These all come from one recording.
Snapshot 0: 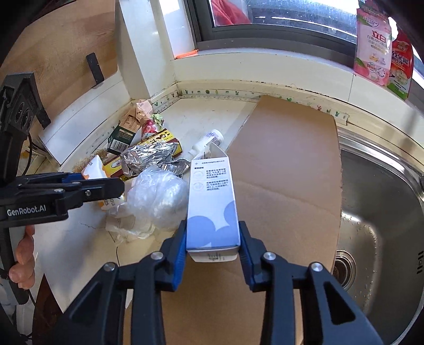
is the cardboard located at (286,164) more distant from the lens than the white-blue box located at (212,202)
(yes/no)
yes

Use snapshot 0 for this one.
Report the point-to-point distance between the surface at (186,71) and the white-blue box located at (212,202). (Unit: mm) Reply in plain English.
About 394 mm apart.

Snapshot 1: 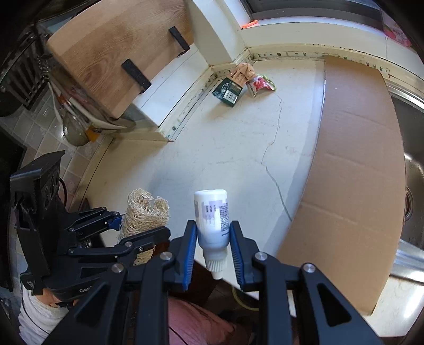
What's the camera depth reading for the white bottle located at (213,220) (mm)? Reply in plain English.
Depth: 108 mm.

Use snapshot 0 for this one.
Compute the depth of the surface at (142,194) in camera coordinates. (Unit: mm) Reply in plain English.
139 mm, roughly.

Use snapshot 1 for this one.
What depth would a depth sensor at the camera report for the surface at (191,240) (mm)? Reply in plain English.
Close to 95 mm.

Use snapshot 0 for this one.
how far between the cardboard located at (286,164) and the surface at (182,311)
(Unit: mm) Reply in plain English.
Around 199 mm, point to point.

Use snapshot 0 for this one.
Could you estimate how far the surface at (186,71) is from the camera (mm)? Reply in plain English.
The camera is 353 mm from the surface at (186,71).

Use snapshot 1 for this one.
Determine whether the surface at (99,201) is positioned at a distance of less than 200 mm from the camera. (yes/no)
no

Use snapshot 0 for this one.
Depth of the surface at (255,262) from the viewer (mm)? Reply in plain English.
The camera is 74 mm from the surface at (255,262).

